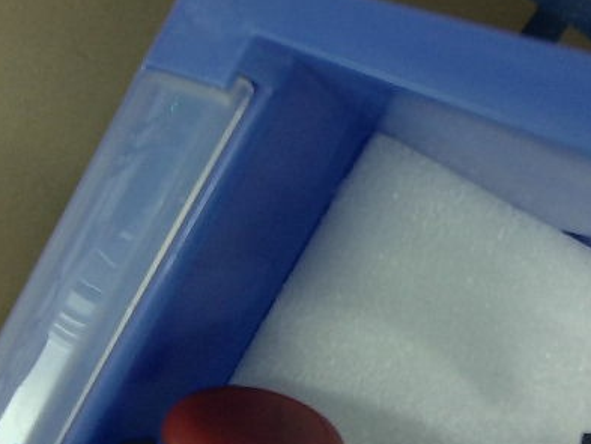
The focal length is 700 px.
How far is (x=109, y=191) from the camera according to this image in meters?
0.146

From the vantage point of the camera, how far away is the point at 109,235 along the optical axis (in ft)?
0.466

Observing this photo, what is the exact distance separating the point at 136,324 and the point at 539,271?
96 millimetres

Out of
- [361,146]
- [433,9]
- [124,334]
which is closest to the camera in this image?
[124,334]

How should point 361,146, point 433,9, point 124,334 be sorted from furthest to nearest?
point 433,9, point 361,146, point 124,334

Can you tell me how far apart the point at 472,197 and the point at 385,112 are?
46 mm

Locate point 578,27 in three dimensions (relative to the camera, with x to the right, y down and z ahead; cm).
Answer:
(7.9, -5.4, 19.3)

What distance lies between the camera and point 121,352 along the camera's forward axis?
0.137 meters

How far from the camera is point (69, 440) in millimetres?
138

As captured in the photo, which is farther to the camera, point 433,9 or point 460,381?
point 433,9

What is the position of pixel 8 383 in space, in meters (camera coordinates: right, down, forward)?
(-0.060, 0.034, 0.149)

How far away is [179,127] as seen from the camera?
137mm

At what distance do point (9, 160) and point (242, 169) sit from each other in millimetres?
97

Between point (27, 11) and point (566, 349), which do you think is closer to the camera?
point (566, 349)

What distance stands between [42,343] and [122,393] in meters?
0.021

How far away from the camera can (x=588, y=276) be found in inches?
6.64

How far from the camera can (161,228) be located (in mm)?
136

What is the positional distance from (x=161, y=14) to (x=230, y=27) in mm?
70

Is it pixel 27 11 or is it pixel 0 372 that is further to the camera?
pixel 27 11

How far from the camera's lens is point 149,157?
0.462ft

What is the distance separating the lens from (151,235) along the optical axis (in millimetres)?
136

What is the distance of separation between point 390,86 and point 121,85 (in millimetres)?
112

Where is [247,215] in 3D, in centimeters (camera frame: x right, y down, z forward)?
(-1.0, -0.1, 14.5)
